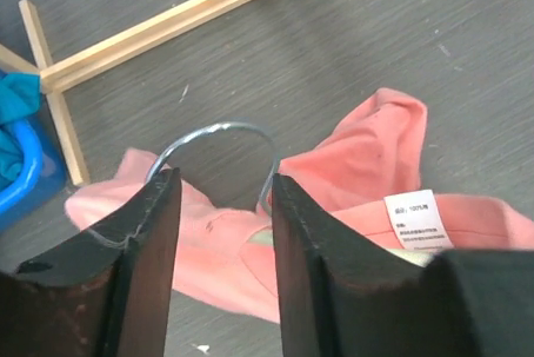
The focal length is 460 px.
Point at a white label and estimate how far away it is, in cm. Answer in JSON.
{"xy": [412, 211], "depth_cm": 21.7}
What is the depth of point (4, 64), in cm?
48.5
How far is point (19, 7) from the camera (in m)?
0.625
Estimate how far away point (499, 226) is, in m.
0.181
